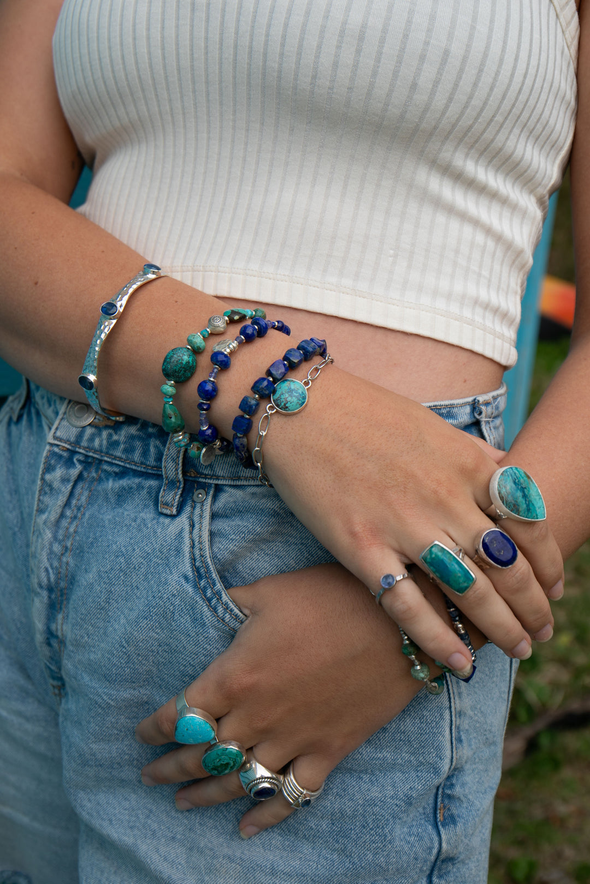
pixel 155,467 vs the rectangular turquoise ring at pixel 448,567, which is further away
Pixel 155,467.
How far from the camera would you say the denim belt loop is, in cm?
About 43.6 cm.
So how far away from us is pixel 238,81 in this picture, in cm?
About 45.9 cm.
The denim belt loop at pixel 171,479 to the rectangular turquoise ring at pixel 448,567, how far, in cm?
About 14.5 cm.
Could you work out the distance between pixel 99,687 and pixel 155,467, in cm?
About 11.5 cm.
